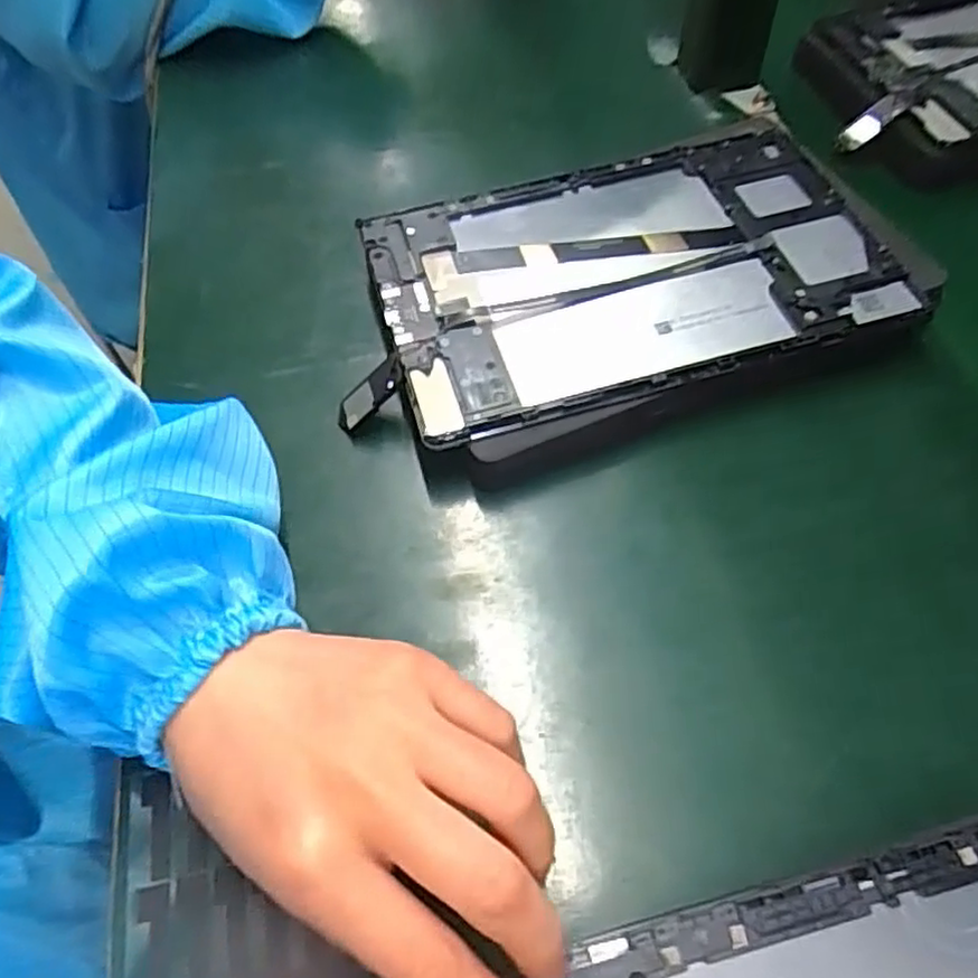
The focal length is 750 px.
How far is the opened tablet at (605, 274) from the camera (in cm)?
37.3
